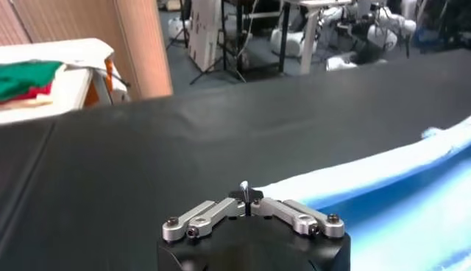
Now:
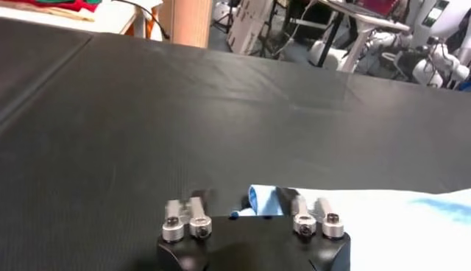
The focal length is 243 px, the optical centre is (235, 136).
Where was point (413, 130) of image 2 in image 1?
[370, 118]
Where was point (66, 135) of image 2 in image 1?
[60, 240]
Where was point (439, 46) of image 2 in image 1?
[382, 9]
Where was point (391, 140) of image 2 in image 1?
[352, 136]
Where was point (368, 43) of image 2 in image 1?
[320, 22]
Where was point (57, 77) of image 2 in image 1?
[34, 180]
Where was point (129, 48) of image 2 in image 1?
[93, 121]
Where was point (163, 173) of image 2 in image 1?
[155, 247]
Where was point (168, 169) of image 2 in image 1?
[159, 241]
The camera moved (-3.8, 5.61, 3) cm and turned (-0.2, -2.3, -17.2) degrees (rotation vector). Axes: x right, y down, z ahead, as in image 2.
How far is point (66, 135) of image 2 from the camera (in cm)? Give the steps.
In image 1: (60, 240)
Lens distortion: small
With the camera's turn undone = (60, 240) rotated by (0.2, 2.3, 17.2) degrees = (53, 183)
Shift in y = 183 - 135 = 48 px
Pixels from centre = 183 - 136 = 47 px
Depth = (focal length * move down - pixels from centre * move ahead) / shift = (243 * 5.61 - 47 * 3) / 48 = (1363.23 - 141) / 48 = 1222.23 / 48 = 25.5 cm
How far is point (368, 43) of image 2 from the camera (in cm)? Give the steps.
In image 1: (320, 22)
Lens distortion: small
With the camera's turn undone = (320, 22) rotated by (0.2, 2.3, 17.2) degrees = (362, 51)
Shift in y = 51 - 43 = 8 px, too small to triangulate
Depth by eye ~ 193.3 cm
